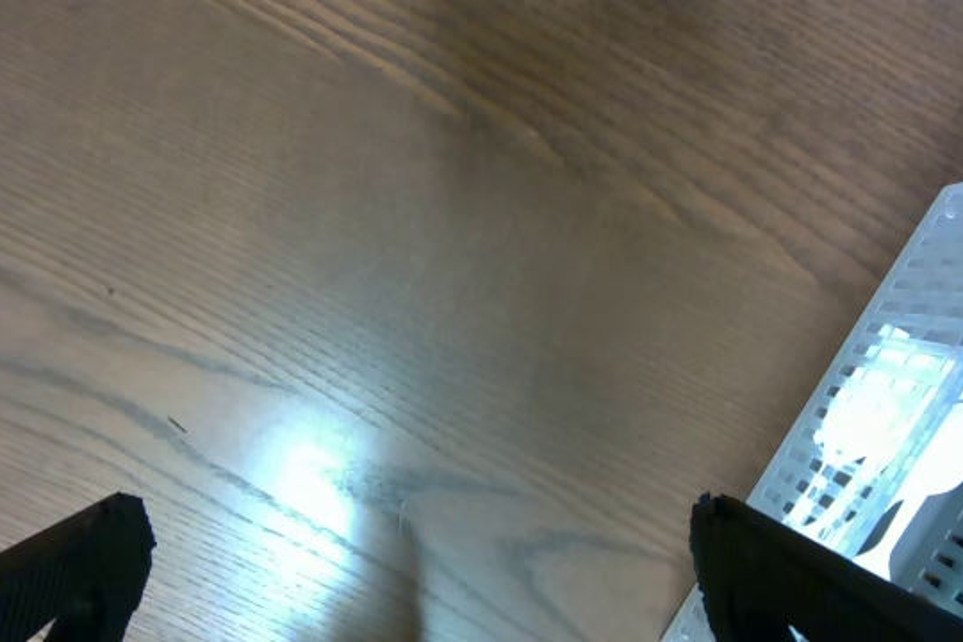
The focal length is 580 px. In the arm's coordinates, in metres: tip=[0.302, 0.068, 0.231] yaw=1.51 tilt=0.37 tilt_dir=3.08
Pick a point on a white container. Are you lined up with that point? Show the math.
White container: pixel (910, 419)
Where the gripper would land: (413, 343)
Error right in the image ≈ 0.278 m
Error up in the image ≈ -0.037 m
Image right, in the arm's axes = (cos(yaw), sin(yaw)) = (cos(1.51), sin(1.51)) = (0.061, 0.998)
Image up, in the arm's axes = (-sin(yaw), cos(yaw)) = (-0.998, 0.061)
Move = error right * image right + error up * image up = 0.278 * (0.061, 0.998) + (-0.037) * (-0.998, 0.061) = (0.054, 0.275) m
Goal = tip + move = (0.302, 0.068) + (0.054, 0.275) = (0.356, 0.343) m
Length of the move = sqrt(0.054^2 + 0.275^2) = 0.280 m
Lined up (within 0.02 m)? 0.280 >= 0.02, so no
